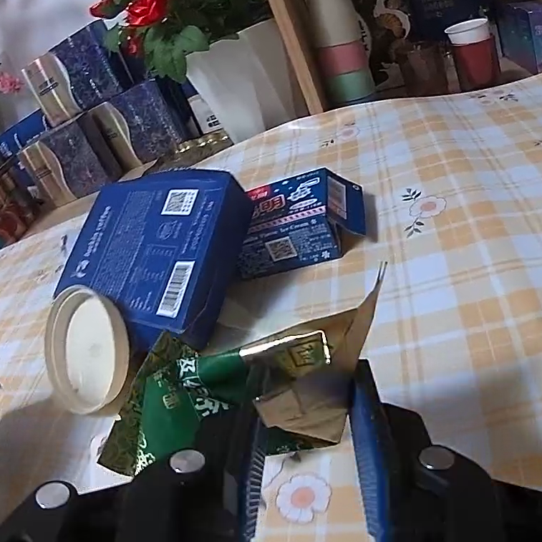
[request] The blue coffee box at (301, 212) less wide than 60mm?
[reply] No.
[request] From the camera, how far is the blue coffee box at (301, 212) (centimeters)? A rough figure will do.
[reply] The camera is 32cm from the blue coffee box at (301, 212).
